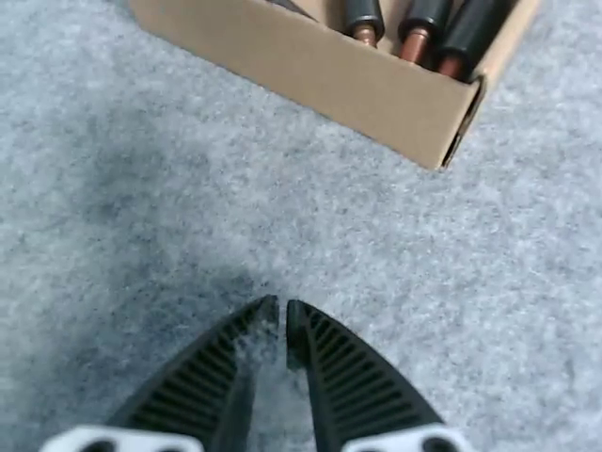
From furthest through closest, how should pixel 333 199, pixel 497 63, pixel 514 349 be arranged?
pixel 333 199 → pixel 514 349 → pixel 497 63

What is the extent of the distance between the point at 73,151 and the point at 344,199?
111mm

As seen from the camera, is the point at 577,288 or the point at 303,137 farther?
the point at 303,137

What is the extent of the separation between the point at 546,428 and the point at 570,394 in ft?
0.044

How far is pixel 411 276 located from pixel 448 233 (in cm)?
2.1

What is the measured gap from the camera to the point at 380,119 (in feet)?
0.489

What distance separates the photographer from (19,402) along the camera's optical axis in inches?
5.57

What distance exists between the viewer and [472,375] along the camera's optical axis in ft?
0.449

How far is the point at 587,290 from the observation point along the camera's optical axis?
0.143 metres

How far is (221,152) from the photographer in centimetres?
16.8

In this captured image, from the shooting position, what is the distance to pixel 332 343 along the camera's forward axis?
104 mm

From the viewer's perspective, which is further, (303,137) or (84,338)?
(303,137)

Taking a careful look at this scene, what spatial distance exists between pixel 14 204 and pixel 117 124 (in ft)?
0.163

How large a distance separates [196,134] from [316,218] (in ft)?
0.201

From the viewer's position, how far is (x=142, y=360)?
0.473 ft

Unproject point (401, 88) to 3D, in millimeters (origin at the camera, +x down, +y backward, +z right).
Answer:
(-41, -128, 27)

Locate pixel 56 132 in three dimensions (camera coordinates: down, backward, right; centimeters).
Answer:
(-3.9, -17.5, -10.5)

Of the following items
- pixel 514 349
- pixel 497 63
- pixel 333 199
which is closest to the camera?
pixel 497 63

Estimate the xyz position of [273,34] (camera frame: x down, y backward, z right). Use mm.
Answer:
(-64, -141, -13)

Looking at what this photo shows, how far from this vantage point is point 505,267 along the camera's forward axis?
147mm

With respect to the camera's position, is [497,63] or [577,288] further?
[577,288]

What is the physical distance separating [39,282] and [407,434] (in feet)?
0.466

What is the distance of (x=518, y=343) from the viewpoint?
139 mm
